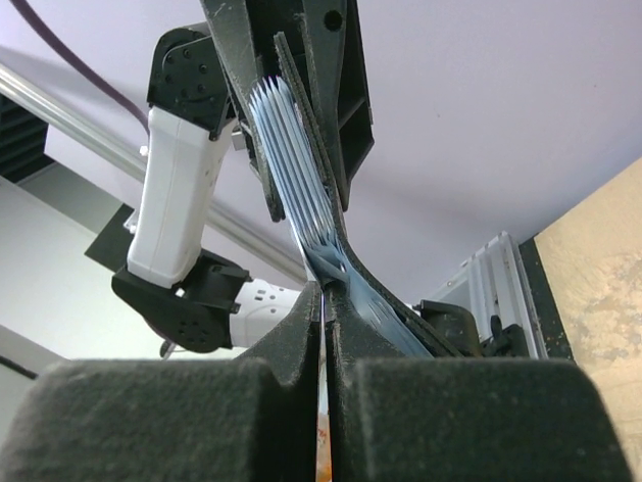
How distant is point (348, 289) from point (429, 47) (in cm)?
48.8

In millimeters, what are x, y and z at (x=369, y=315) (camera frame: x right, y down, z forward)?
(17, 25, 135)

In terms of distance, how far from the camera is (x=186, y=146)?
12.59 inches

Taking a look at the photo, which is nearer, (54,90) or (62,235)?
(54,90)

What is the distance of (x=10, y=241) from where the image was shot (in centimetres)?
285.1

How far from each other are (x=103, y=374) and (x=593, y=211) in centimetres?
61.5

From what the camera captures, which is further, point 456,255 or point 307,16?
point 456,255

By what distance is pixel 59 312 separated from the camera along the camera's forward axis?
267.3 cm

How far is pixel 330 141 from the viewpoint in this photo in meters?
0.160

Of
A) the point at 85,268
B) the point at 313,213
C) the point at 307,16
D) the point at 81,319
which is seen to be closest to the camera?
the point at 313,213

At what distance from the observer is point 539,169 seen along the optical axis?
0.578 metres

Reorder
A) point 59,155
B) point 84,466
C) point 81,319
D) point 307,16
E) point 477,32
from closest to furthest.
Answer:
1. point 84,466
2. point 307,16
3. point 477,32
4. point 59,155
5. point 81,319

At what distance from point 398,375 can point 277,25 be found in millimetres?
178

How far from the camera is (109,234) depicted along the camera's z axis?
3.780 feet

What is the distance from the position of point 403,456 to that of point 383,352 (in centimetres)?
5.3

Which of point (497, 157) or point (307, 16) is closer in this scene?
point (307, 16)

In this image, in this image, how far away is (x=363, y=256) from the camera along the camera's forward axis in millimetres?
753

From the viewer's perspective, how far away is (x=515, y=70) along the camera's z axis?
512 mm

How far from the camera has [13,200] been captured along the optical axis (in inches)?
120.47

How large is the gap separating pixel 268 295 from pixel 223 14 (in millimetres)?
303

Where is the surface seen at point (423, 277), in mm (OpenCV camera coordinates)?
(192, 68, 752)

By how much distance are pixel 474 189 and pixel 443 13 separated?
0.836 ft

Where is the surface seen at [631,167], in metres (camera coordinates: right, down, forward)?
(0.398, -0.094, 0.503)
